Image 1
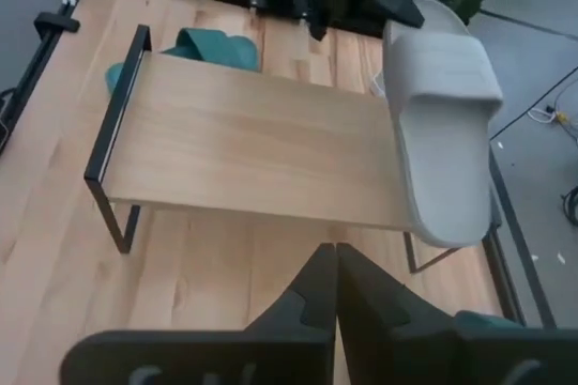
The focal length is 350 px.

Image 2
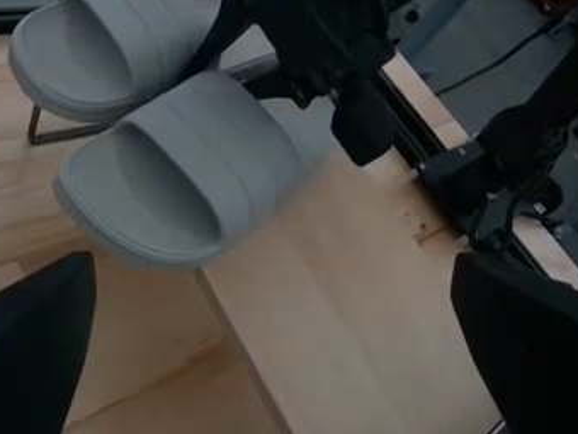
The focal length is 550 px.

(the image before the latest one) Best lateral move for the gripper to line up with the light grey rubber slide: right.
